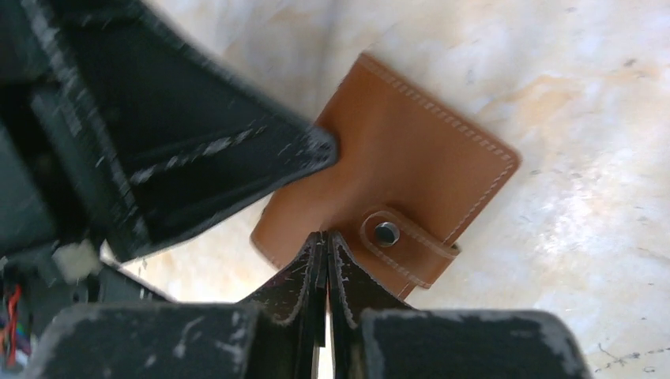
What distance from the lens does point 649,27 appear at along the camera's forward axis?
0.119m

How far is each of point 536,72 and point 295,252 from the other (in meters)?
0.127

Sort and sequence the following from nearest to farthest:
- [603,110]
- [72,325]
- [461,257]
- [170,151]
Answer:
[72,325] < [170,151] < [603,110] < [461,257]

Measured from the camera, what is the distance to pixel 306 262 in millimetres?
104

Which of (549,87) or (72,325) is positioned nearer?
(72,325)

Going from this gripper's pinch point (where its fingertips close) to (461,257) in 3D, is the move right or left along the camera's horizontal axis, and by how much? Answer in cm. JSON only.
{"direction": "right", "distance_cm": 6.1}

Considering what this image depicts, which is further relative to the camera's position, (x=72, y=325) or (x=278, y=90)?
(x=278, y=90)

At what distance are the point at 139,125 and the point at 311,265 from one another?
0.203 ft

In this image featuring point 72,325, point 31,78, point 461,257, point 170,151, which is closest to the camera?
point 72,325

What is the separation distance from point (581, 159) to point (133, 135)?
15.6 cm

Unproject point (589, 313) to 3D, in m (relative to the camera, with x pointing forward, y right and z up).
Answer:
(0.140, 0.106, -0.050)

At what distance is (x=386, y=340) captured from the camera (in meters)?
0.032

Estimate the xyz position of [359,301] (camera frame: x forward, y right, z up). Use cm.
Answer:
(7.7, 0.6, -2.5)

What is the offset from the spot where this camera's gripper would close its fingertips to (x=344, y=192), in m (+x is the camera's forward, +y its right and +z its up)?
(0.003, 0.008, 0.020)

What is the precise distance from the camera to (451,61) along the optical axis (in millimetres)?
141

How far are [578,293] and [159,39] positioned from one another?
17.7 centimetres

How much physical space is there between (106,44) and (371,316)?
9.3cm

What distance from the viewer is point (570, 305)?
142mm

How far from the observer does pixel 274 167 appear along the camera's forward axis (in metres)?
0.125

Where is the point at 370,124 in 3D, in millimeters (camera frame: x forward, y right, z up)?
(145, 15, 29)

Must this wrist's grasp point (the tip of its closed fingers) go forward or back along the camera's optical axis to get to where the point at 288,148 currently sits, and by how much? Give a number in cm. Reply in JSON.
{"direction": "back", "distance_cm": 2.2}

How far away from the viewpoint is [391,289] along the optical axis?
0.148 meters

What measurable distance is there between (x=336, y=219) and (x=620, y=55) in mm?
124

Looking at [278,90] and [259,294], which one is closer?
[259,294]

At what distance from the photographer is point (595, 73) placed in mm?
126

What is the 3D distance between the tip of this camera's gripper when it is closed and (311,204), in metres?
0.018

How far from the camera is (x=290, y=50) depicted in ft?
0.534
